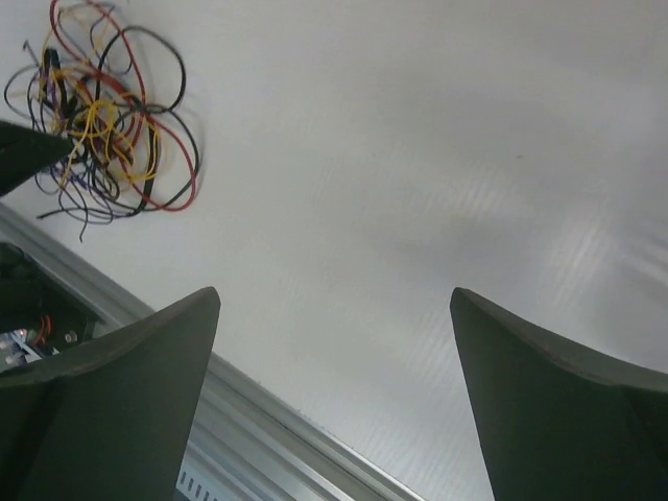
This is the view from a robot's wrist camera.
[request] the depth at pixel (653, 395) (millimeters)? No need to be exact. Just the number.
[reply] 56
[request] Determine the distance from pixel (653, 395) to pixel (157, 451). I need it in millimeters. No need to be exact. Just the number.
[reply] 104
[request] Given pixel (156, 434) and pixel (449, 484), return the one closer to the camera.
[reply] pixel (156, 434)
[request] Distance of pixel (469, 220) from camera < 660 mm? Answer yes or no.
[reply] yes
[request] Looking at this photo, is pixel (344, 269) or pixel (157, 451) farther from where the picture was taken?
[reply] pixel (344, 269)
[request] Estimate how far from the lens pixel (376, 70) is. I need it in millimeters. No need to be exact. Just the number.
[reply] 292
